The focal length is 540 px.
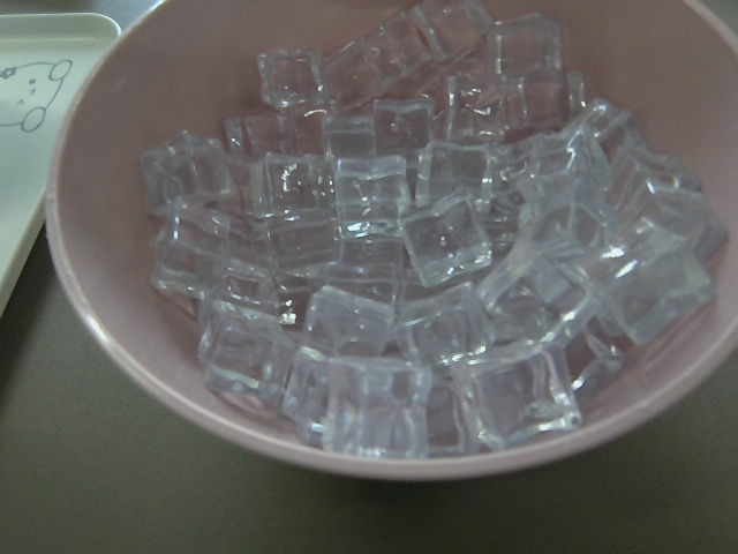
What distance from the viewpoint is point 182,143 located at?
0.183 metres

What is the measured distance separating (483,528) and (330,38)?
192mm

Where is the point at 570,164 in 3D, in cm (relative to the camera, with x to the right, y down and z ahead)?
(6.1, -3.5, 16.3)

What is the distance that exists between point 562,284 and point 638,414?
46 mm

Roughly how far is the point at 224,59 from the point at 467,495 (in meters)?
0.183

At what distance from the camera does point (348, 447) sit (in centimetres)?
13.1

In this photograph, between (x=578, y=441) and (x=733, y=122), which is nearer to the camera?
(x=578, y=441)

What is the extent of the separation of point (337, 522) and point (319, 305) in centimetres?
7.7

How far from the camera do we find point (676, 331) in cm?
13.3

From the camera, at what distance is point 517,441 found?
5.01 inches

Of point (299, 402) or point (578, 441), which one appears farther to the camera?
point (299, 402)

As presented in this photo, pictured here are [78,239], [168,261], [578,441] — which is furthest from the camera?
[168,261]

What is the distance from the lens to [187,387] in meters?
0.130

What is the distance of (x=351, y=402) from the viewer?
0.136 metres

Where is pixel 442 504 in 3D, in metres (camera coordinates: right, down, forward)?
(0.025, 0.076, 0.182)

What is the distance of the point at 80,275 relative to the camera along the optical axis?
0.133 meters

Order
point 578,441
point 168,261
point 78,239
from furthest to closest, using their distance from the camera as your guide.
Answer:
1. point 168,261
2. point 78,239
3. point 578,441

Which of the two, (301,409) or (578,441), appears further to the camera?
(301,409)

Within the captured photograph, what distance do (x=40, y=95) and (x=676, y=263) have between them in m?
0.313

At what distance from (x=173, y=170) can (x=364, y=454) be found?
0.380 ft

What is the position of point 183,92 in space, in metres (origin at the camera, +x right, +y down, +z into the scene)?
(-0.069, -0.069, 0.198)

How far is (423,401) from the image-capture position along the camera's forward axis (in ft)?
0.442

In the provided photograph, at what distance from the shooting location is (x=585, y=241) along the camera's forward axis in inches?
5.83
